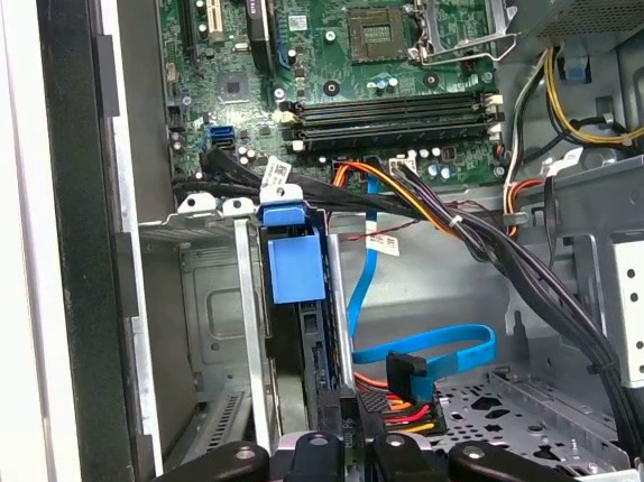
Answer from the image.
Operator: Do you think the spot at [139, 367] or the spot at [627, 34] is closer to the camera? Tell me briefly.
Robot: The spot at [139, 367] is closer to the camera.
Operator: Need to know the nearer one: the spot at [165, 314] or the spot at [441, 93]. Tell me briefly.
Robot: The spot at [165, 314] is nearer.
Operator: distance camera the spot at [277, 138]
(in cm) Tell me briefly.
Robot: Roughly 32.3 cm from the viewpoint.
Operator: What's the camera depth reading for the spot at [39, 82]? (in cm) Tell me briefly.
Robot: It's 16.3 cm away.
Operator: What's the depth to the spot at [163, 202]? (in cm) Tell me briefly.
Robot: I'd estimate 28.2 cm.
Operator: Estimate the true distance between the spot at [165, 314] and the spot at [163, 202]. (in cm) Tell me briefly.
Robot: It comes to 7.1 cm.
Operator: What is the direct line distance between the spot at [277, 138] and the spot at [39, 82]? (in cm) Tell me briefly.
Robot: Around 17.7 cm.
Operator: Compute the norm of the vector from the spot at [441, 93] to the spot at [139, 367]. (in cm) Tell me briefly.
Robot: About 27.4 cm.
